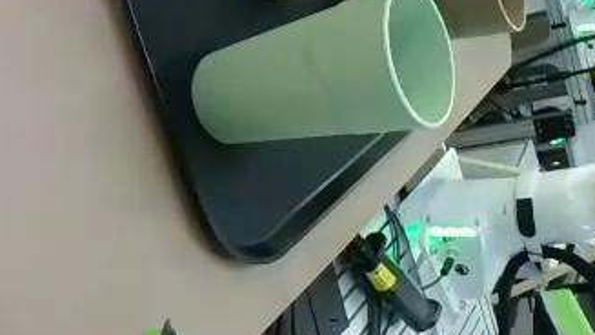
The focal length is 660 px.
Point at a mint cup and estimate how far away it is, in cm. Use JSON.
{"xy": [364, 66], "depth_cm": 35.0}
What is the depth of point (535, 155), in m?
2.428
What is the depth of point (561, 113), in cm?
247.4
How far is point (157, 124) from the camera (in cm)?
40.3
